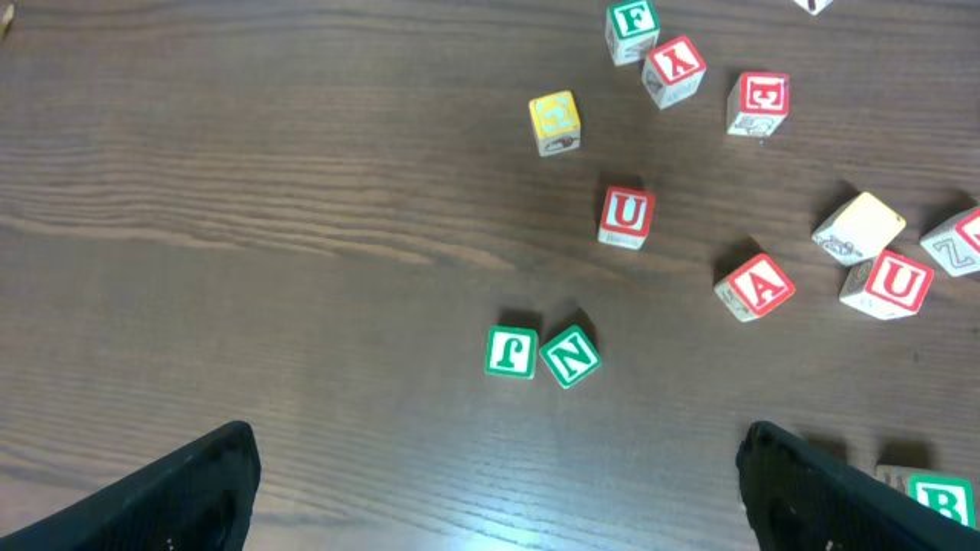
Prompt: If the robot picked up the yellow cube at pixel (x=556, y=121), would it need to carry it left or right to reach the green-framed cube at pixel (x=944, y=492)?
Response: right

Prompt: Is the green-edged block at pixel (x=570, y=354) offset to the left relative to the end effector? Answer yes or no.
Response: no

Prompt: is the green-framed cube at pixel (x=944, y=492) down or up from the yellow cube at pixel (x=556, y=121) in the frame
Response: down

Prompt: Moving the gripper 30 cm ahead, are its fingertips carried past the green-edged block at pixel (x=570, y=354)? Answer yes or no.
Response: yes

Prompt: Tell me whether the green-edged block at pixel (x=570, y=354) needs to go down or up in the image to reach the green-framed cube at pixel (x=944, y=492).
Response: down

